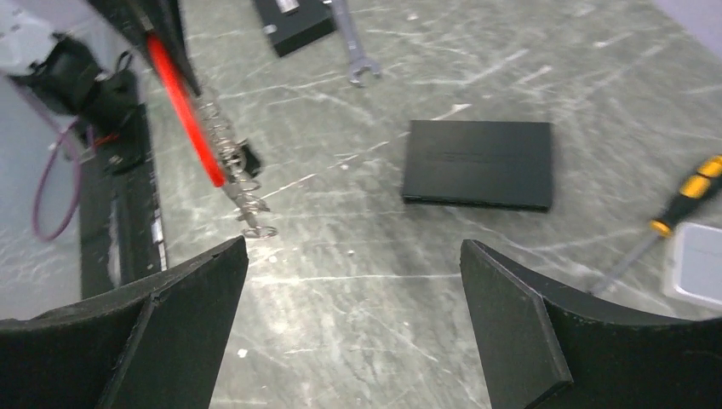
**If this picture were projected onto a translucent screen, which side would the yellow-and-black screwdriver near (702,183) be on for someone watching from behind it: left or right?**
left

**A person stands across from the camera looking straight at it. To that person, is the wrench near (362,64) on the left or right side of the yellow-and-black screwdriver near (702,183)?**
right

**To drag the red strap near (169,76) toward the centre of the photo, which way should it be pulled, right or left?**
right

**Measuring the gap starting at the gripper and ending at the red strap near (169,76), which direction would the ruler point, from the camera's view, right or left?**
left

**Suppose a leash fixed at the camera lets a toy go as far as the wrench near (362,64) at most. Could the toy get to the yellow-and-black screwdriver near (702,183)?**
yes

